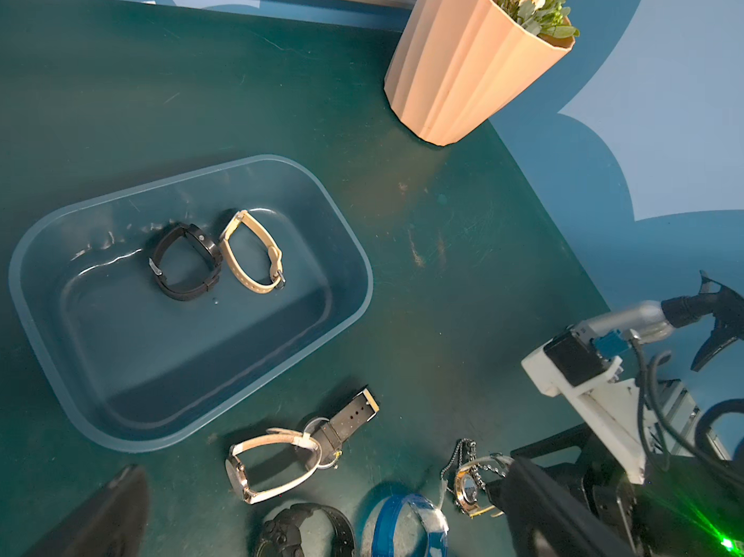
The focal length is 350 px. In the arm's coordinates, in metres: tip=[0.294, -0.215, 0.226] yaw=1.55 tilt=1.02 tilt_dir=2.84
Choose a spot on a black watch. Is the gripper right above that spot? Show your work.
Black watch: pixel (185, 267)
Spot straight below the gripper: (208, 460)
Error right in the picture ≈ -0.042 m
Error up in the picture ≈ 0.136 m
Picture right, in the arm's axes = (cos(yaw), sin(yaw)) = (cos(1.55), sin(1.55)) = (0.021, 1.000)
Picture up, in the arm's axes = (-sin(yaw), cos(yaw)) = (-1.000, 0.021)
Move = error right × picture right + error up × picture up = -0.042 × (0.021, 1.000) + 0.136 × (-1.000, 0.021) = (-0.137, -0.039) m
Target = tip + move = (0.294, -0.215) + (-0.137, -0.039) = (0.157, -0.254) m
Distance to move = √((-0.137)² + (-0.039)²) = 0.142 m
Lined up (within 0.02 m)? 0.142 ≥ 0.02, so no
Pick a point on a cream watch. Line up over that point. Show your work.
Cream watch: pixel (253, 253)
Spot straight below the gripper: (208, 460)
Error right in the picture ≈ 0.016 m
Error up in the picture ≈ 0.163 m
Picture right, in the arm's axes = (cos(yaw), sin(yaw)) = (cos(1.55), sin(1.55)) = (0.021, 1.000)
Picture up, in the arm's axes = (-sin(yaw), cos(yaw)) = (-1.000, 0.021)
Move = error right × picture right + error up × picture up = 0.016 × (0.021, 1.000) + 0.163 × (-1.000, 0.021) = (-0.163, 0.019) m
Target = tip + move = (0.294, -0.215) + (-0.163, 0.019) = (0.131, -0.196) m
Distance to move = √((-0.163)² + 0.019²) = 0.164 m
Already lined up (within 0.02 m)? 0.164 ≥ 0.02, so no
